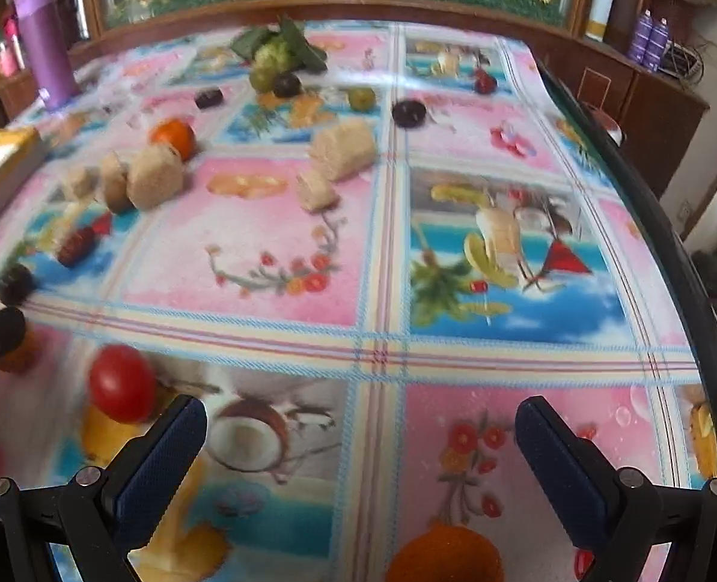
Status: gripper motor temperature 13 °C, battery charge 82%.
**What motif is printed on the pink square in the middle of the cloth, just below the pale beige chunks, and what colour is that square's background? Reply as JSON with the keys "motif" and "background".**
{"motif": "flowers", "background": "pink"}

**For this image, determine the depth of the point at [56, 232]. Roughly is fine. Say it as you would aloud.**
nineteen centimetres

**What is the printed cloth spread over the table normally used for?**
It is normally used to cover and protect a table and make it look decorative.

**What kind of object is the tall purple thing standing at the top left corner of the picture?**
A bottle or similar container

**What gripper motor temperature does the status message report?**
The status message reports a gripper motor temperature of 13 °C.

**What's the z-distance of the tomato at [121, 384] from the camera? Roughly is fine. Say it as you would aloud.**
eleven centimetres

